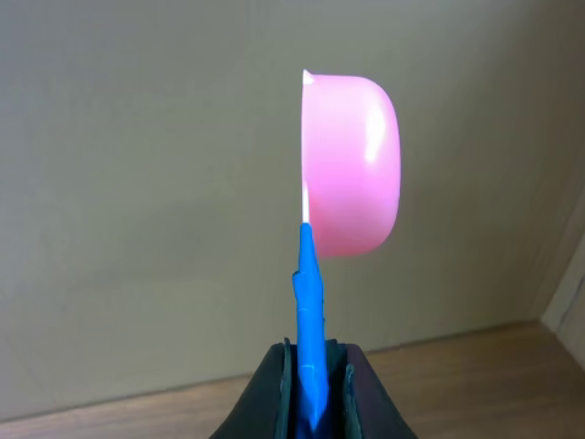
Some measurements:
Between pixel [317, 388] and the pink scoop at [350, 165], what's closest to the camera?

Pixel [317, 388], by the look of it.

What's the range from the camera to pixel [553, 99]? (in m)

Its depth is about 0.41 m.

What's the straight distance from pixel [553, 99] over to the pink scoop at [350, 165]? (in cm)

About 40 cm.

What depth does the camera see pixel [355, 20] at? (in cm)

Pixel [355, 20] sits about 34 cm away.

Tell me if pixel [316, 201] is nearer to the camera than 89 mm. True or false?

False.

